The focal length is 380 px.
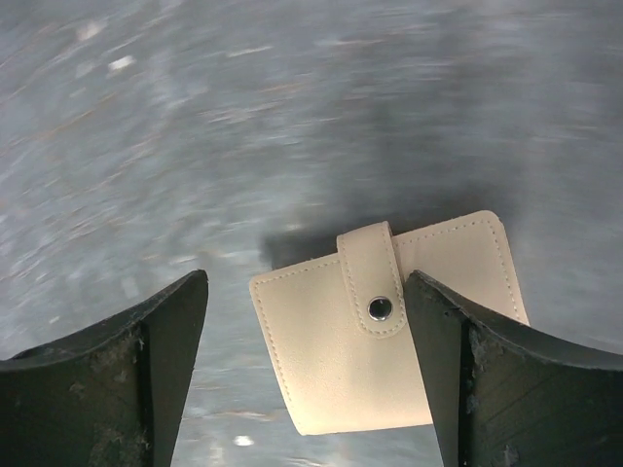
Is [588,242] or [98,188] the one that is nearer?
[588,242]

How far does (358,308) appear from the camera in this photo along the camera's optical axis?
15.3cm

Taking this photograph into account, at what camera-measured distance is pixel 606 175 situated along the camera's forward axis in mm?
134

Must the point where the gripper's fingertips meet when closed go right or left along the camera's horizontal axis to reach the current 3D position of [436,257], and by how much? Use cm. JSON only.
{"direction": "right", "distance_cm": 5.0}

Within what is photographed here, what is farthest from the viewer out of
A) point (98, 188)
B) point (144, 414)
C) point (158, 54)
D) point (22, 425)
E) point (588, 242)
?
point (98, 188)

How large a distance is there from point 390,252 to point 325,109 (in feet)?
0.216

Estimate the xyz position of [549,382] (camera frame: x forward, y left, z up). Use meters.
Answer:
(0.061, -0.039, -0.024)

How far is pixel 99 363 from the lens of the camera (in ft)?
0.244

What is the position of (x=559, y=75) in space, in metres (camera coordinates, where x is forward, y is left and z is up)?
(0.134, -0.089, 0.057)

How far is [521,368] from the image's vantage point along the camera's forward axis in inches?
2.72

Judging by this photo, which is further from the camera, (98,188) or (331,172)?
(98,188)

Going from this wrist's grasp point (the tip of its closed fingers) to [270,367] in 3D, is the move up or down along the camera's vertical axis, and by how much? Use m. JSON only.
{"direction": "down", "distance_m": 0.048}

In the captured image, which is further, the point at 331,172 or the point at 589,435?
the point at 331,172

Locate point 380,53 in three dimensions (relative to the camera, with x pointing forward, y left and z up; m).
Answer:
(0.150, -0.028, 0.072)

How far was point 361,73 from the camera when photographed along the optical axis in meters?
0.154

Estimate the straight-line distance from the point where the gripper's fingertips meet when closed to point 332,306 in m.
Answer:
0.019

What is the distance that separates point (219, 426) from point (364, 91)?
0.184 meters

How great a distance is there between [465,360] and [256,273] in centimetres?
11.1

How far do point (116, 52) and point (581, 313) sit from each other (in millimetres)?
237

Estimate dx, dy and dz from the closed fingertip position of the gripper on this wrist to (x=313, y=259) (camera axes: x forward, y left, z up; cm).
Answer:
(1.0, -0.4, 0.7)

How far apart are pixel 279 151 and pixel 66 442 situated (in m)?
0.130

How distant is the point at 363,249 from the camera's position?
14.9 centimetres

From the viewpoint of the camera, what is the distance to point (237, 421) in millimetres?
201

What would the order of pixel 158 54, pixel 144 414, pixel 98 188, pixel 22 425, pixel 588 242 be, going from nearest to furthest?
pixel 22 425
pixel 144 414
pixel 588 242
pixel 158 54
pixel 98 188

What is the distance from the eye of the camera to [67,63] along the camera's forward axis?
19.6 cm

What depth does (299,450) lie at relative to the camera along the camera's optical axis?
0.192 metres

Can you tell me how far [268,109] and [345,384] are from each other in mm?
123
